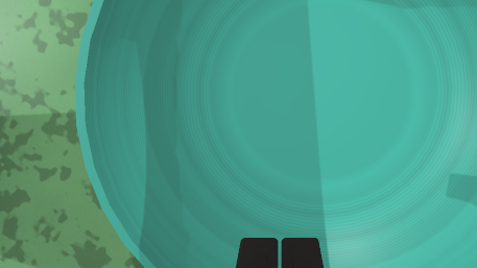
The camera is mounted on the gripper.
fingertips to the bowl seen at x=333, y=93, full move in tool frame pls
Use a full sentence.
Reaching the bowl means the fingers travel 0.9 inches to the right, 1.1 inches up and 3.4 inches forward.
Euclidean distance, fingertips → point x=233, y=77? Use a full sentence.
Measured at the fingertips, my distance to point x=233, y=77 is 3.7 inches.
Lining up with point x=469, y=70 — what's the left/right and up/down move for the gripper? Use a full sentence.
The lateral and vertical move bringing the gripper in line with point x=469, y=70 is 2.9 inches to the right and 1.5 inches up.
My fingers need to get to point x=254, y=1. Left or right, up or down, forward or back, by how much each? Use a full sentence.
The hand-frame displacement from the fingertips to point x=254, y=1 is 0.4 inches to the left, 2.6 inches up and 3.4 inches forward.
